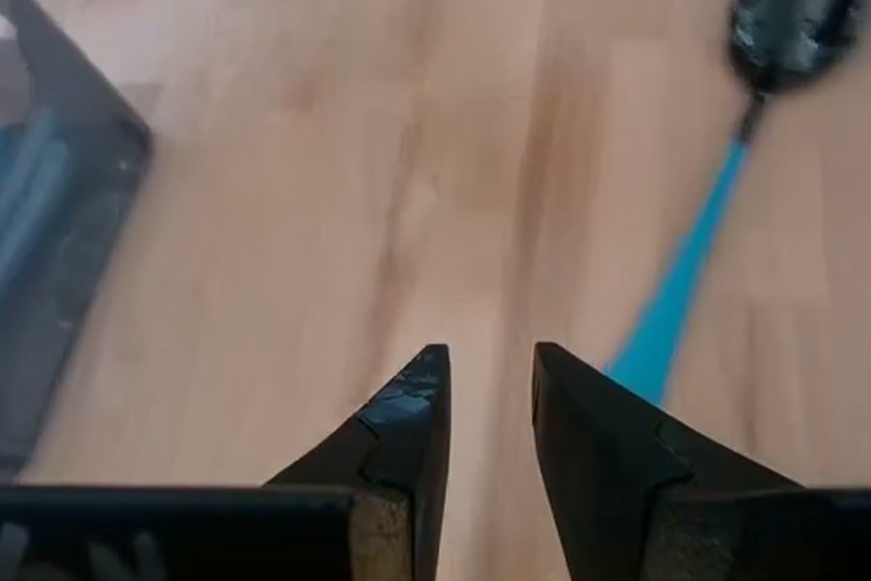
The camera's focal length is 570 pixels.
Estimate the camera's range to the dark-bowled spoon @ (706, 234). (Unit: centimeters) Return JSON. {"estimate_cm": 17.5}
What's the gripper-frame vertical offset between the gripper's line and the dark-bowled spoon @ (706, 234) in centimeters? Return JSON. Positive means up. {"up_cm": 0.8}
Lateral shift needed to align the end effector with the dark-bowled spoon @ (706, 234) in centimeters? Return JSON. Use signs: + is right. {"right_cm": 7.5}
